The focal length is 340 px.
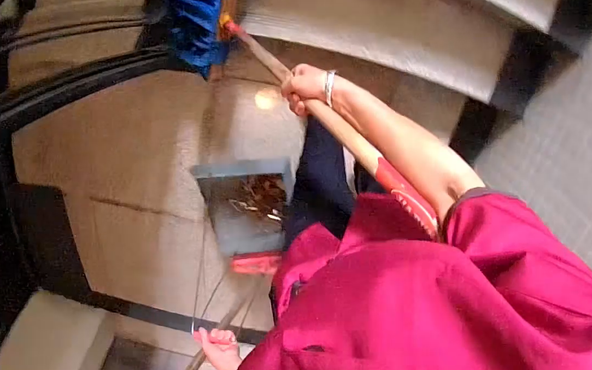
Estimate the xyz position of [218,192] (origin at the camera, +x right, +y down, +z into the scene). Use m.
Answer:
(-0.280, 0.022, 1.194)

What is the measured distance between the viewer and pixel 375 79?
109.9 cm

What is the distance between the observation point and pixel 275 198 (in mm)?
1141

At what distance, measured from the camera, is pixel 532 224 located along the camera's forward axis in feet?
0.713

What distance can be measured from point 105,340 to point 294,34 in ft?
6.491

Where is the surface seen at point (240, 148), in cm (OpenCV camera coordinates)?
(-21.9, -14.5, 128.5)

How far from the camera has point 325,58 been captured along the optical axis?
1116mm

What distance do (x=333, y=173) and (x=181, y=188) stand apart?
0.851 meters

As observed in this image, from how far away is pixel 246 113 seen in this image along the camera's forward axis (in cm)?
122.6

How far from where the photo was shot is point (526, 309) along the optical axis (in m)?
0.125

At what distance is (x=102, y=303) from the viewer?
182.5 cm

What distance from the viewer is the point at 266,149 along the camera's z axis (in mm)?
1278

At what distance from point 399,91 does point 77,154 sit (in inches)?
58.23

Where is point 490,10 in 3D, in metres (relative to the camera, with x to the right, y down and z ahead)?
(0.537, -0.557, 0.784)

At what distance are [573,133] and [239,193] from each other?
1.069 meters

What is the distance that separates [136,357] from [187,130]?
53.20 inches

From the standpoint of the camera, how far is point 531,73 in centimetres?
83.1
